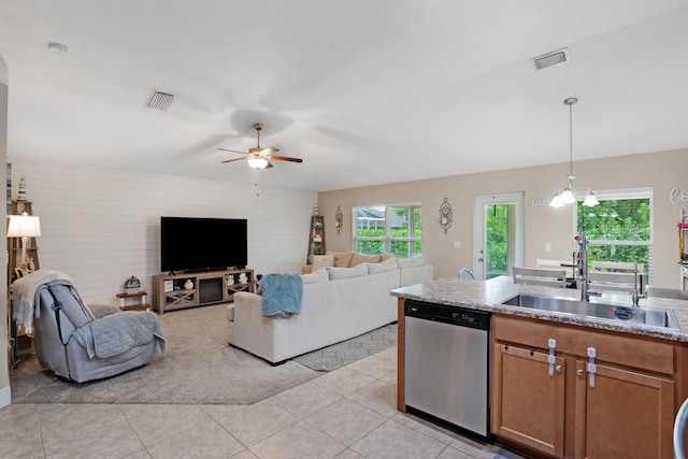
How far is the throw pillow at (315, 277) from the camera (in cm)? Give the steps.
Edge pixels: (302, 278), (328, 274)
Actual size ≈ 30.6 cm
Size in pixels = sqrt((328 - 302)^2 + (278 - 274)^2) = 26 px
Focal length ≈ 340 px
Depth = focal length * actual size / size in pixels = 340 * 30.6 / 26 = 400.2 cm
